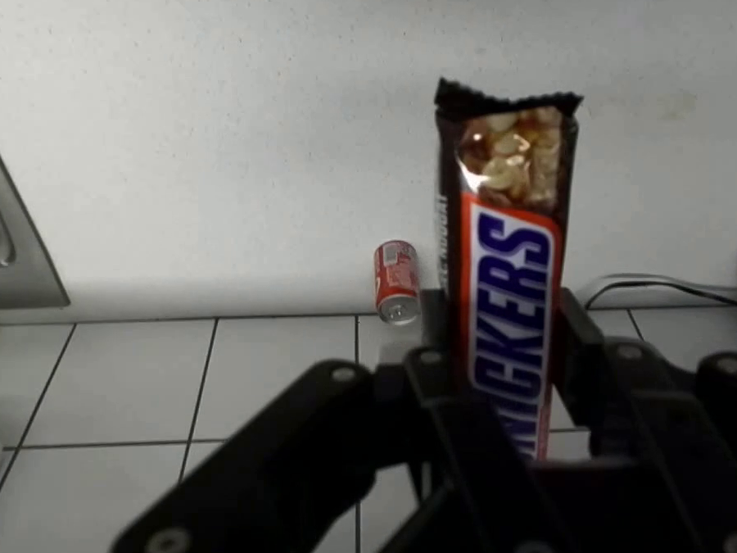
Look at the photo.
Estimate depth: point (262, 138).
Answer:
67.4cm
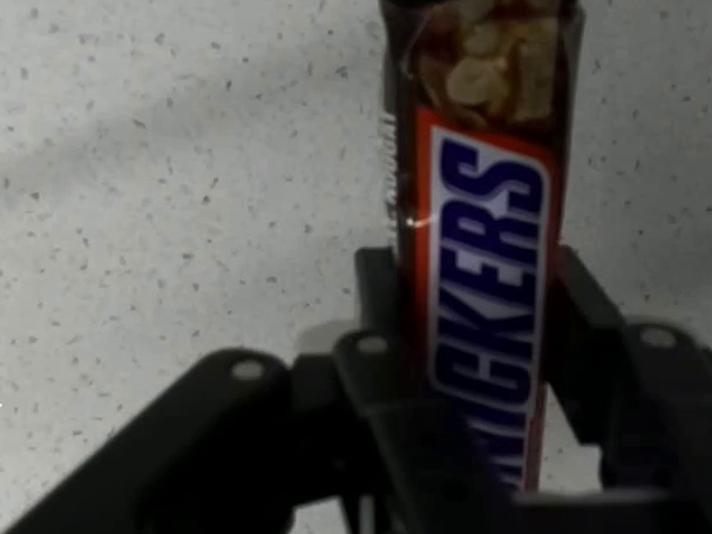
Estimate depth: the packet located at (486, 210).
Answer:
13.9cm
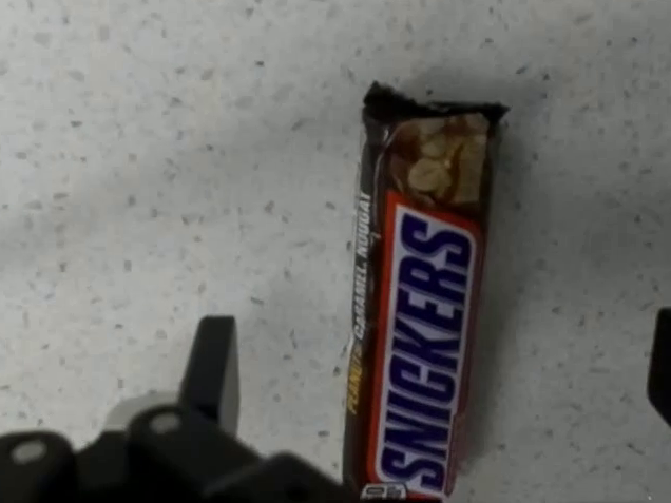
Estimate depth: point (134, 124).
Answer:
18.9cm
